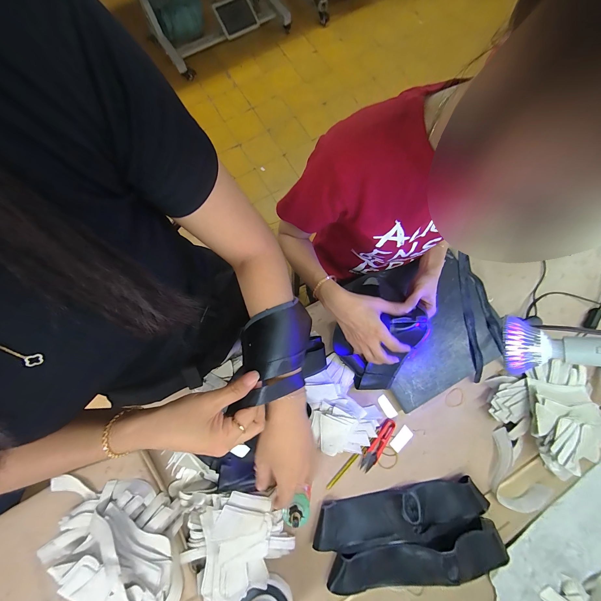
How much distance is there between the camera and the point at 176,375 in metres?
0.382

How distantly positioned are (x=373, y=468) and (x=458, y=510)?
0.560 feet

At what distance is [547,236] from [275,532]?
690 millimetres

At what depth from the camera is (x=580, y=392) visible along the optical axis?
55.8 centimetres

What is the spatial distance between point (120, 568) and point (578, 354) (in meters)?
0.764

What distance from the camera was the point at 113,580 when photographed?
41.8cm

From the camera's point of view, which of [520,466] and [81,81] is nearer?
[81,81]

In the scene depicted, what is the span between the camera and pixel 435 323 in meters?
0.576

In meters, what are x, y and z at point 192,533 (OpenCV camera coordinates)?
(-0.209, 0.450, 0.498)

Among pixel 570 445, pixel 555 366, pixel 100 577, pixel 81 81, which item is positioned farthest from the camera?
pixel 555 366

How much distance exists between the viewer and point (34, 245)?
14.5cm

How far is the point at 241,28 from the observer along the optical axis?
156.4 centimetres

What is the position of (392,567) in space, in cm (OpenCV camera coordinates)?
(17.8, 51.8, 50.1)

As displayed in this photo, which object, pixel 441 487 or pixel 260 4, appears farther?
pixel 260 4

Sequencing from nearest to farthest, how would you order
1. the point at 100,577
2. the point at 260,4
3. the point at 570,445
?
the point at 100,577
the point at 570,445
the point at 260,4

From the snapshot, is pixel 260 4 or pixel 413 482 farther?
pixel 260 4

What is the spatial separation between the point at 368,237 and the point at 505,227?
0.675 ft

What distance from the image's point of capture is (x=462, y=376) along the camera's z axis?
57.1 cm

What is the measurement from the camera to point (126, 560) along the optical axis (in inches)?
17.26

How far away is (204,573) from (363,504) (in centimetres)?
32.5

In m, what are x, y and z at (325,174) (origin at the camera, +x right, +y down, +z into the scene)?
(0.035, -0.175, 0.358)

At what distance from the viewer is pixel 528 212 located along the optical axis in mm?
367

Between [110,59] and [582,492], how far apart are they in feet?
3.158
